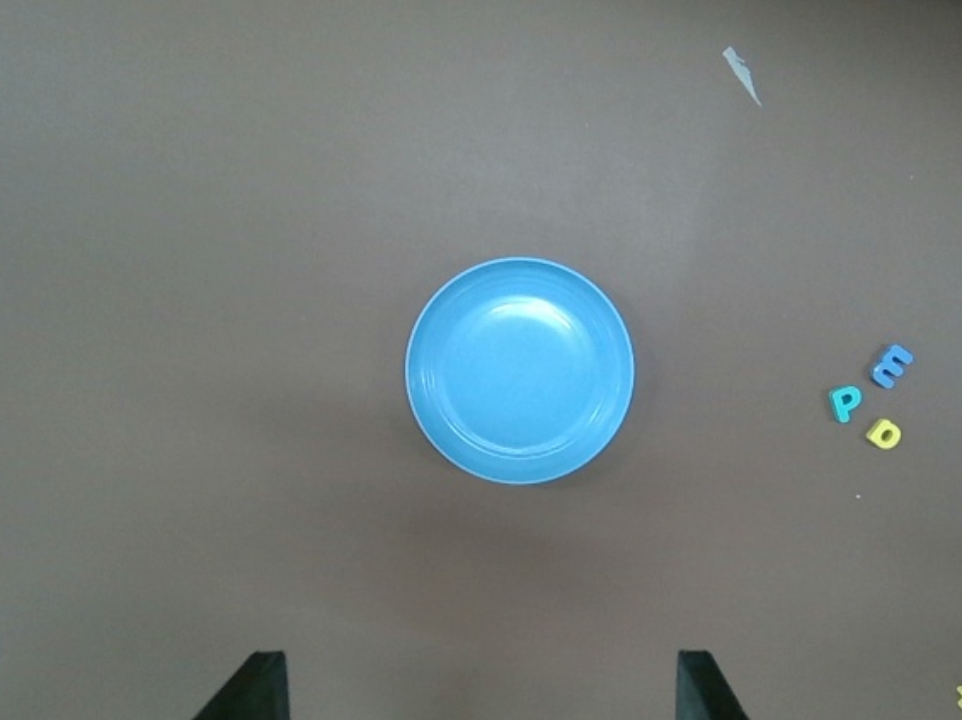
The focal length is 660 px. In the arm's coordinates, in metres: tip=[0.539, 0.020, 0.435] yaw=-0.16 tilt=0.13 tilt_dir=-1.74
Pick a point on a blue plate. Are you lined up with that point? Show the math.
Blue plate: at (518, 348)
Going straight down, the gripper lands at: (514, 381)
Offset right in the picture ≈ 0.004 m
Offset up in the picture ≈ 0.029 m
Picture right, in the arm's axes = (cos(yaw), sin(yaw)) = (cos(-0.16), sin(-0.16)) = (0.987, -0.159)
Picture up, in the arm's axes = (-sin(yaw), cos(yaw)) = (0.159, 0.987)
Move = offset right · picture right + offset up · picture up = 0.004 · (0.987, -0.159) + 0.029 · (0.159, 0.987) = (0.009, 0.028) m
Target = tip + move = (0.539, 0.020) + (0.009, 0.028) = (0.548, 0.048) m
Distance to move = √(0.009² + 0.028²) = 0.029 m
Lined up (within 0.02 m)? 0.029 ≥ 0.02, so no
